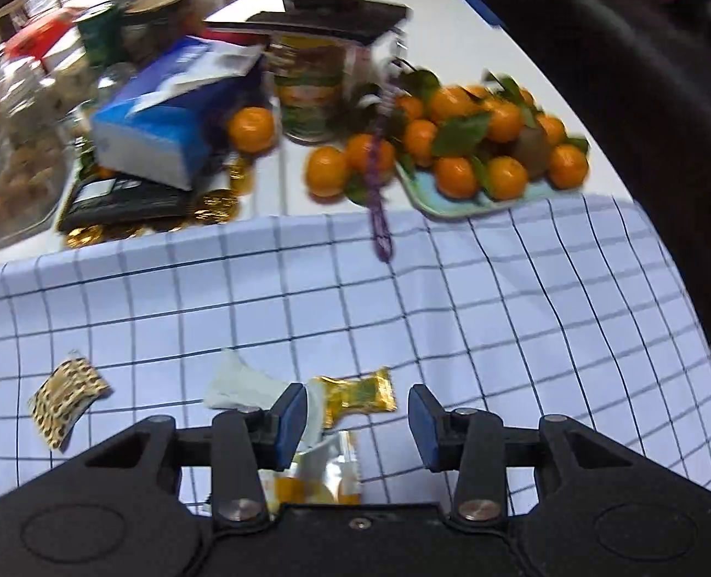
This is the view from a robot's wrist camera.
Where along the depth axis is the spot at (x=170, y=105), counting from the camera? Don't use digits.
Eleven inches.
Of the spot at (x=154, y=235) and the spot at (x=411, y=145), which is a longer way from the camera?
The spot at (x=411, y=145).
Compared with the spot at (x=431, y=277), is the spot at (x=569, y=54) farther from the camera? (yes/no)
Yes.
Now find how far the spot at (x=350, y=98) is from the spot at (x=17, y=316). Don't use digits.
Fourteen inches.
Give me the range from the camera to the spot at (x=17, y=316). Don't use digits.
Ten inches.
Please report the distance between the lens and the spot at (x=350, y=98). Don't use digits.
Fourteen inches.
